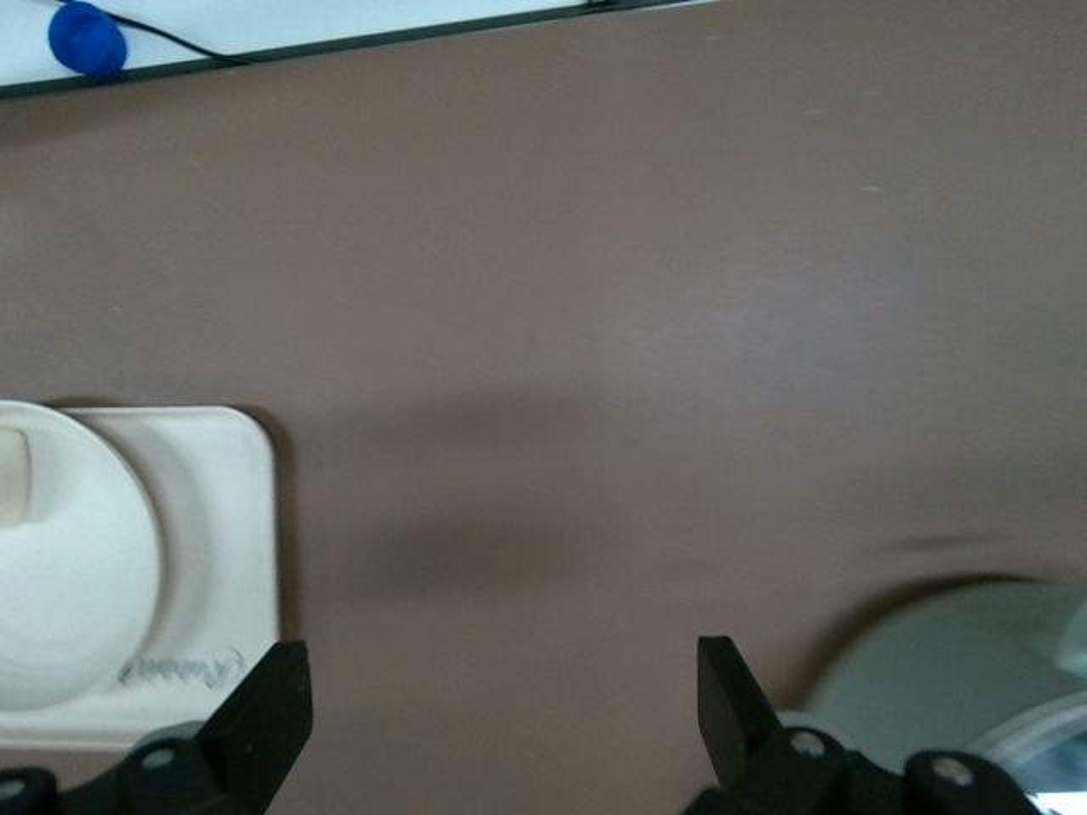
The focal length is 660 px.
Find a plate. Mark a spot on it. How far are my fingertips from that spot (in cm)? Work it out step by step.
Where the fingertips would meet: at (504, 649), depth ≈ 16.4 cm
Plate: at (80, 561), depth ≈ 42.6 cm
Forward = object depth - fingertip depth = 42.6 - 16.4 = 26.2 cm
Right of the fingertips ≈ -29.5 cm
Down from the fingertips ≈ 3.9 cm
Distance = sqrt(forward^2 + right^2 + down^2) = sqrt(26.2^2 + (-29.5)^2 + 3.9^2) = 39.6 cm
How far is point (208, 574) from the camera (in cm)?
41.9
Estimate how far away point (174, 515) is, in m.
0.420
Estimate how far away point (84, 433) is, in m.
0.421
